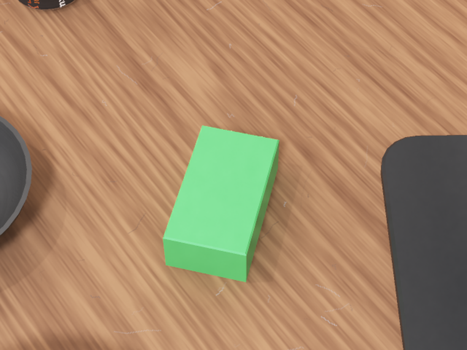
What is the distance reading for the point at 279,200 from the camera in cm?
61.0

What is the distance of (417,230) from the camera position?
0.584 meters

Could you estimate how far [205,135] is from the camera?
1.974 feet

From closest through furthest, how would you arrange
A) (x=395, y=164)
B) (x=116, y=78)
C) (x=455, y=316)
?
(x=455, y=316), (x=395, y=164), (x=116, y=78)

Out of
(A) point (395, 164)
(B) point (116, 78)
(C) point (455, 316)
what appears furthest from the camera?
(B) point (116, 78)

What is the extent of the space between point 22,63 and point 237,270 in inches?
8.98

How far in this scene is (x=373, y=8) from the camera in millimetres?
711

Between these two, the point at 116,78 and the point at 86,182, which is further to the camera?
the point at 116,78

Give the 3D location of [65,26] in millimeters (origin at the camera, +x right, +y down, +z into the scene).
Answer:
(-120, -106, 701)

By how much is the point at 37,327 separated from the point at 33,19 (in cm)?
24.9

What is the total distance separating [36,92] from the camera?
0.664 metres

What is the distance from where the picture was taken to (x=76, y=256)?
58.6 centimetres

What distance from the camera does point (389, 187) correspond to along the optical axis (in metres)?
0.603

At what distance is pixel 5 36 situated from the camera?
695 mm

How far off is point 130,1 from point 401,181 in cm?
24.7

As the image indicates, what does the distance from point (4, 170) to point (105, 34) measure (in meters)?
0.141

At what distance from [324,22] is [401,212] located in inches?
6.89

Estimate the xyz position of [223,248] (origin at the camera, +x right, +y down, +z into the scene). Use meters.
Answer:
(-0.006, 0.041, 0.553)

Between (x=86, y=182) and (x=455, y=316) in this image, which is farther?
(x=86, y=182)

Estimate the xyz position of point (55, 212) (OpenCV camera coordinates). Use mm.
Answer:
(-109, 23, 605)

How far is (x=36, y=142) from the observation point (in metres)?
0.638

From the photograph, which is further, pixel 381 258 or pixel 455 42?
pixel 455 42

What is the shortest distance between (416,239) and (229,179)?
0.115 metres
